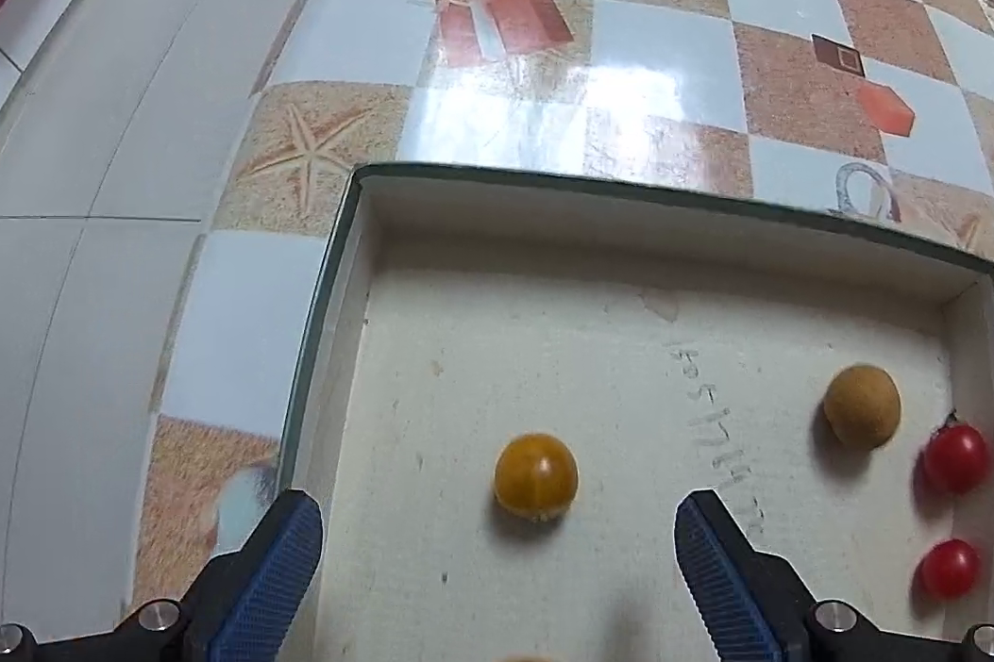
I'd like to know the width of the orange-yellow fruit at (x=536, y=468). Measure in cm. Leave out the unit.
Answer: 2.1
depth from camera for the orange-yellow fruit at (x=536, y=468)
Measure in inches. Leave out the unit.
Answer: 5.5
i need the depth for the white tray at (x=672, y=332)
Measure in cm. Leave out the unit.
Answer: 16.6
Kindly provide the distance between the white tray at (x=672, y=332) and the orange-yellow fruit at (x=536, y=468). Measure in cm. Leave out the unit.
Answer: 6.0
